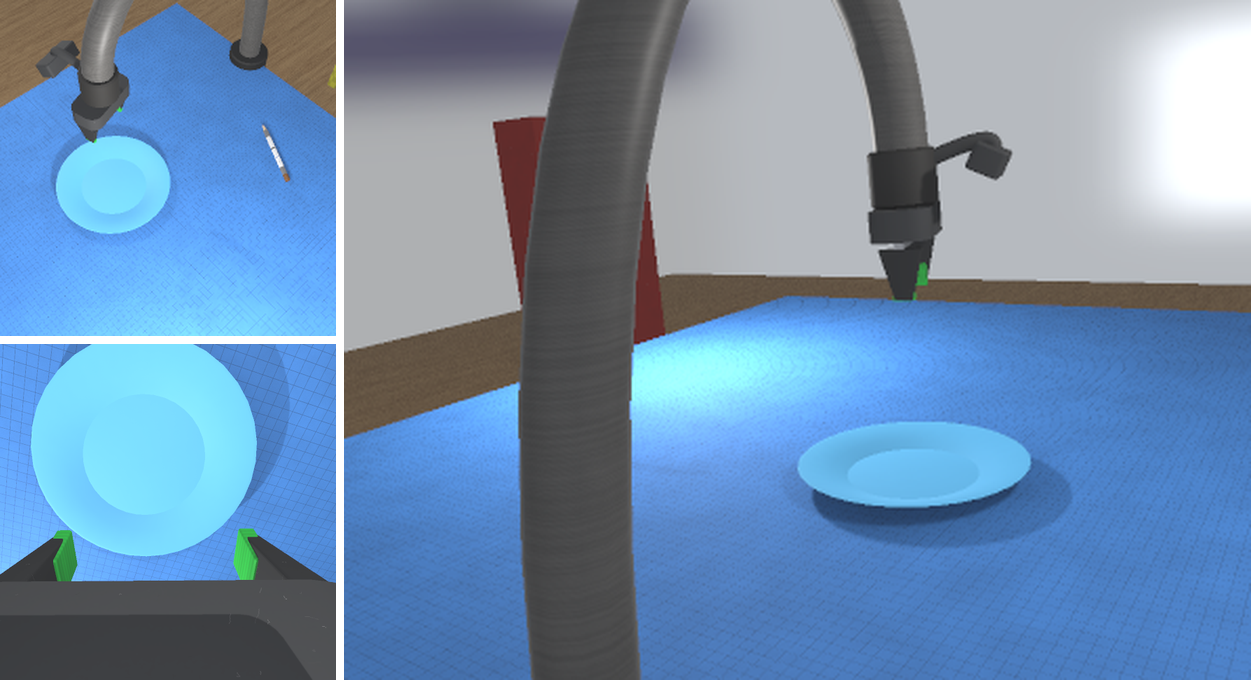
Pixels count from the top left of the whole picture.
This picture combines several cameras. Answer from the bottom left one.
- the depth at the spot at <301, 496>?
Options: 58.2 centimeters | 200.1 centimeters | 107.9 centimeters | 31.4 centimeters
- 31.4 centimeters
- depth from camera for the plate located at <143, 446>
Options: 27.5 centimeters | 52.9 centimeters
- 27.5 centimeters
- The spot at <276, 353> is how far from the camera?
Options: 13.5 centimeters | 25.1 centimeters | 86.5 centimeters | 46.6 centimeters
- 25.1 centimeters
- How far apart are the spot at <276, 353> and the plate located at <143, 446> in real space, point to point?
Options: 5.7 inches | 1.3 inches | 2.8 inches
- 5.7 inches
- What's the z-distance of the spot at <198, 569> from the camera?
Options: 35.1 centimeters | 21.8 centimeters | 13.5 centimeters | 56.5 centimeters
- 35.1 centimeters
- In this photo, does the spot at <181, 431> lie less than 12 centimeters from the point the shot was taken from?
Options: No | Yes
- No
